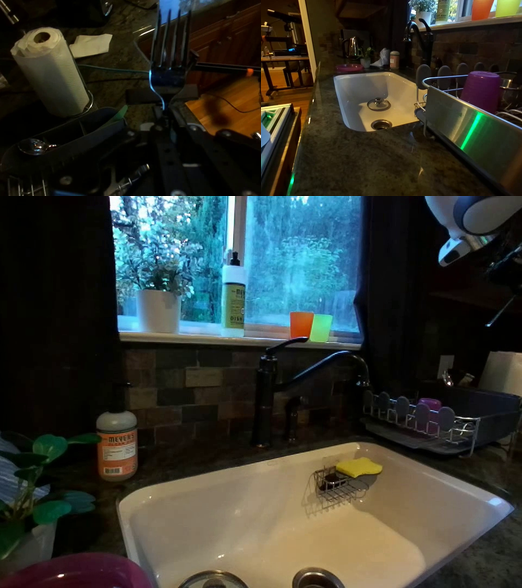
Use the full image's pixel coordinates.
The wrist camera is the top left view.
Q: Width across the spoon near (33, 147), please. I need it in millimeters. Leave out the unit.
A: 37
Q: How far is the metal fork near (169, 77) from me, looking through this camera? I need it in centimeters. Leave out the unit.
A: 15.1
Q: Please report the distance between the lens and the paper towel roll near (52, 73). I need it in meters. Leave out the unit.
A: 0.514
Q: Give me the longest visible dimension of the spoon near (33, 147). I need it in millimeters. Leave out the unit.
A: 75
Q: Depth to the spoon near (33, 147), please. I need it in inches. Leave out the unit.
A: 18.0
